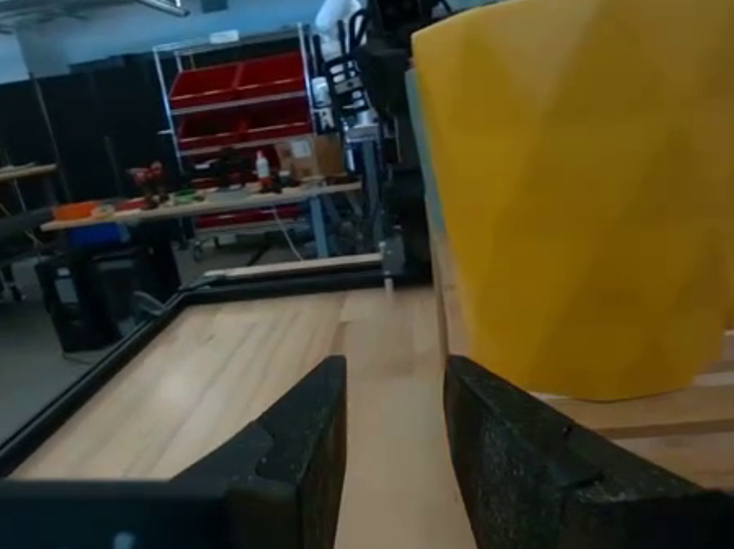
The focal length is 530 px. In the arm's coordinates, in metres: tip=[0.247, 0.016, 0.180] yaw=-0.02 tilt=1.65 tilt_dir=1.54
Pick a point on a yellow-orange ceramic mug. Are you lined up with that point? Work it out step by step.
Yellow-orange ceramic mug: pixel (602, 93)
Spot straight below the gripper: below the image
Error right in the image ≈ 0.048 m
Error up in the image ≈ 0.017 m
Image right, in the arm's axes = (cos(yaw), sin(yaw)) = (cos(-0.02), sin(-0.02)) = (1.000, -0.020)
Image up, in the arm's axes = (-sin(yaw), cos(yaw)) = (0.020, 1.000)
Move = error right × image right + error up × image up = 0.048 × (1.000, -0.020) + 0.017 × (0.020, 1.000) = (0.048, 0.016) m
New position = tip + move = (0.247, 0.016) + (0.048, 0.016) = (0.295, 0.032) m
Length of the move = √(0.048² + 0.016²) = 0.051 m
Lined up (within 0.02 m)? 0.051 ≥ 0.02, so no
